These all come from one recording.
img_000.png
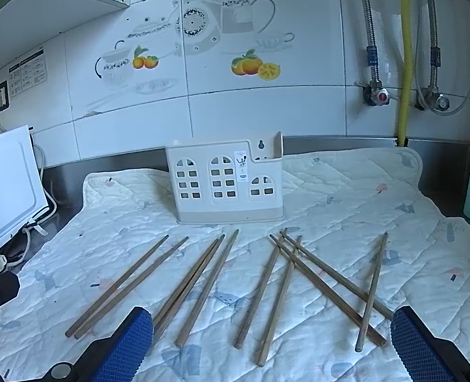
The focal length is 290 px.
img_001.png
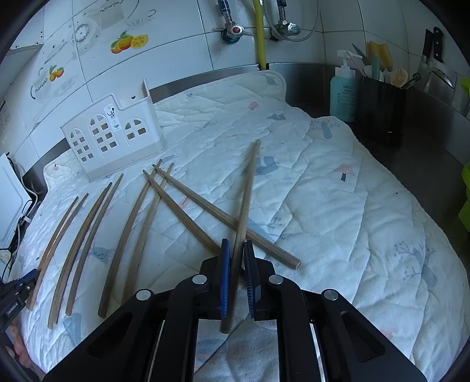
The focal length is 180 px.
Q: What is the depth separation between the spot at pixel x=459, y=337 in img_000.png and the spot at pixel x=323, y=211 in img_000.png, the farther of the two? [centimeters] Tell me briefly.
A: 30.8 centimeters.
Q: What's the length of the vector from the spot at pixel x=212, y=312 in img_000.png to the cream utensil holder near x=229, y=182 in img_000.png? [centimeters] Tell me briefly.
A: Approximately 23.1 centimeters.
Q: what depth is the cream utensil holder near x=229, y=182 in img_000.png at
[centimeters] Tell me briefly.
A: Depth: 48.2 centimeters.
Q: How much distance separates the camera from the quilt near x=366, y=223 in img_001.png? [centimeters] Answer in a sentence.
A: That's 12.8 centimeters.
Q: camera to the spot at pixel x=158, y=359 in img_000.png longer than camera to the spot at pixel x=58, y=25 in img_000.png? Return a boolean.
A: false
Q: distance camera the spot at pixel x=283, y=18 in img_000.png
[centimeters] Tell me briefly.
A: Roughly 52.6 centimeters.
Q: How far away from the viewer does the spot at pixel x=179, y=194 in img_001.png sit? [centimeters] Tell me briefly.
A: Depth: 20.2 centimeters.
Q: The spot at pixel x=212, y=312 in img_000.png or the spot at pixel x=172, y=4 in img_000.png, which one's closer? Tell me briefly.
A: The spot at pixel x=212, y=312 in img_000.png, I think.
